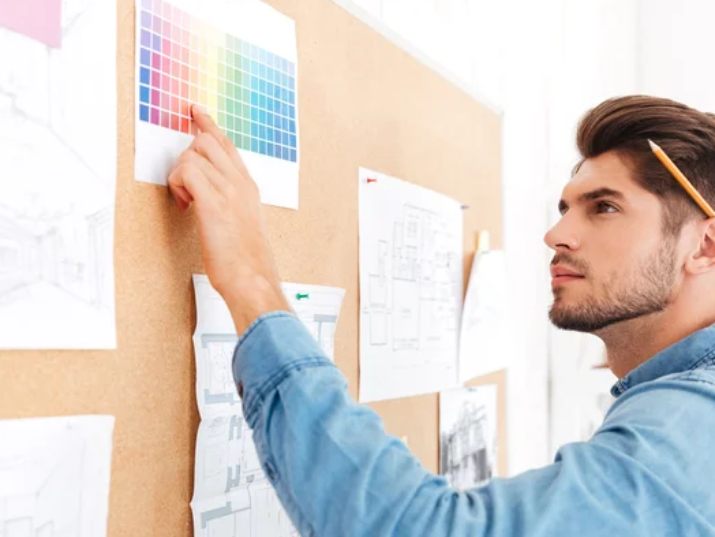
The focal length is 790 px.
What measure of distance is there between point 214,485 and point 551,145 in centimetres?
139

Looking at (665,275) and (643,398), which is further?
(665,275)

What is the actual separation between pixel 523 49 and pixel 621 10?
0.55m

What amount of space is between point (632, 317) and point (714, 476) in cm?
32

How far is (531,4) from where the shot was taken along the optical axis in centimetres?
182

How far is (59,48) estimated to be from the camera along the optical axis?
0.66 metres

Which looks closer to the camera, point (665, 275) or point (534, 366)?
point (665, 275)

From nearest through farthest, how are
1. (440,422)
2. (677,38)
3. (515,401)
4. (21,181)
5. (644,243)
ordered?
(21,181) → (644,243) → (440,422) → (515,401) → (677,38)

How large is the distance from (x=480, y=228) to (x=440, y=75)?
0.31 meters

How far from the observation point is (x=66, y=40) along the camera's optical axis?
2.18 ft

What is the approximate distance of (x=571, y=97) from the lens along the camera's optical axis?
6.59 feet

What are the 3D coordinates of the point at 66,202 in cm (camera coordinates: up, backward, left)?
(5, -66, 24)

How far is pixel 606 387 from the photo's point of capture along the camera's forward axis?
209 centimetres

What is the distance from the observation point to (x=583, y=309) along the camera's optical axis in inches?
40.1

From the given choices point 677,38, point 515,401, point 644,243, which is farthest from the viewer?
point 677,38

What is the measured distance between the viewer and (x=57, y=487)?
2.12ft

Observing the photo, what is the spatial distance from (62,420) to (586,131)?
0.79 m

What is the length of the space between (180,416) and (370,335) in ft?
1.24

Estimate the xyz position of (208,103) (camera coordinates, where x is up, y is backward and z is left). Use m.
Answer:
(0.17, -0.81, 0.15)

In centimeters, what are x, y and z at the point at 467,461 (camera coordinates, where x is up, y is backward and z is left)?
(-35, -142, -20)

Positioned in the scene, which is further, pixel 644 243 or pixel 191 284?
pixel 644 243

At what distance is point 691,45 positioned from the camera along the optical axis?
6.94 feet

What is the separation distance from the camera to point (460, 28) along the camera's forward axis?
4.89 ft
